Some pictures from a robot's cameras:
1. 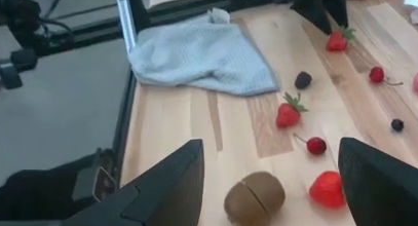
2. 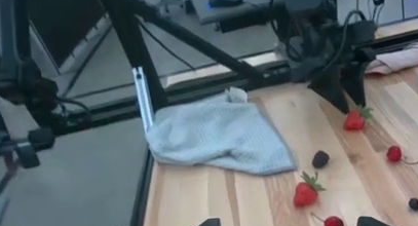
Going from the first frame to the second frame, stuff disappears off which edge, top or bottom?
Bottom.

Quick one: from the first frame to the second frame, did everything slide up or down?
Down.

